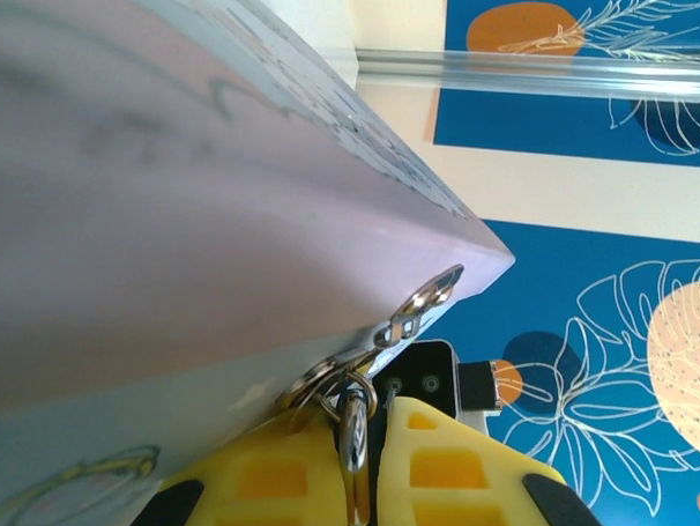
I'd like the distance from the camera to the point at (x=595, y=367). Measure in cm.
60.2 cm
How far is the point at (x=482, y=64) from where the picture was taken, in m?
0.693 m
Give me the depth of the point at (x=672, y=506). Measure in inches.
21.7 in
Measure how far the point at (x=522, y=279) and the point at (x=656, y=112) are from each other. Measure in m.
0.324 m
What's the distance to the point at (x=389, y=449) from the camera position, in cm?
7.0 cm
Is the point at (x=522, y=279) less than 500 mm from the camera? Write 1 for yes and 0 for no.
0
